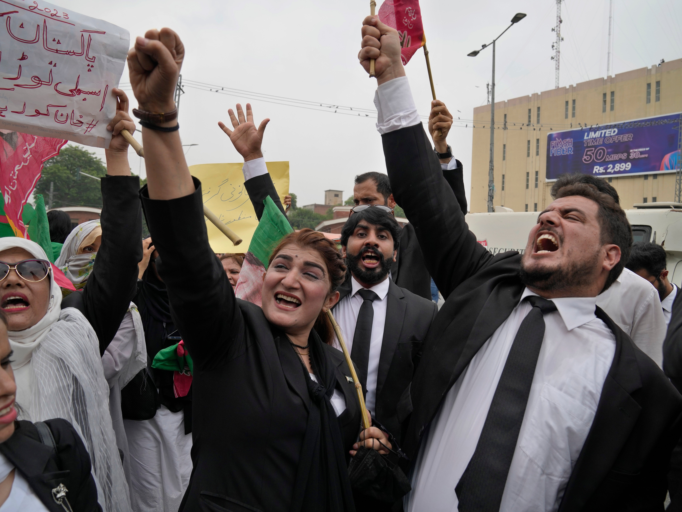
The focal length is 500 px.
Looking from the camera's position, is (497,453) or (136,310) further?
(136,310)

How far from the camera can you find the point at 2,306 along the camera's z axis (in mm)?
1995

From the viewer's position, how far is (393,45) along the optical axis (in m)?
1.89

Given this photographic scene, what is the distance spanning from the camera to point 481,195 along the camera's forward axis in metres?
48.2

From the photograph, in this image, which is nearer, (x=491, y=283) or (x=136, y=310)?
(x=491, y=283)

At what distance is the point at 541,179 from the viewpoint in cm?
4447

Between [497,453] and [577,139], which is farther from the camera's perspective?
[577,139]

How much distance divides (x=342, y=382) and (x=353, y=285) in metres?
1.10

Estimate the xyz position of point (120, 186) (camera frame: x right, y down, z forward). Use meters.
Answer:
(-0.97, -0.31, 2.21)

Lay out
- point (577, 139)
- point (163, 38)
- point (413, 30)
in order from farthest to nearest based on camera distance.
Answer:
point (577, 139) > point (413, 30) > point (163, 38)

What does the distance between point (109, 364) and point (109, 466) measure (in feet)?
2.42

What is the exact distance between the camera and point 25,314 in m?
2.03

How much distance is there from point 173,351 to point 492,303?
6.49 ft

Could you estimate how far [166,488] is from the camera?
9.99 feet

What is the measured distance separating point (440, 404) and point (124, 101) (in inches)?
73.5

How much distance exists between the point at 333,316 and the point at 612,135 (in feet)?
130

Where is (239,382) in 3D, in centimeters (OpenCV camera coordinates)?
(-32, 40, 159)

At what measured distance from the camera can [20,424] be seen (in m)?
1.48

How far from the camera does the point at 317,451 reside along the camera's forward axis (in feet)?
5.25

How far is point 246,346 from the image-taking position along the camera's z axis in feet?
5.45

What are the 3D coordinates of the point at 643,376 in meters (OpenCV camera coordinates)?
(0.98, 0.39, 1.58)

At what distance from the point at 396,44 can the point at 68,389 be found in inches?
74.0

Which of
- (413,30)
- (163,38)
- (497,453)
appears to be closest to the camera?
(163,38)
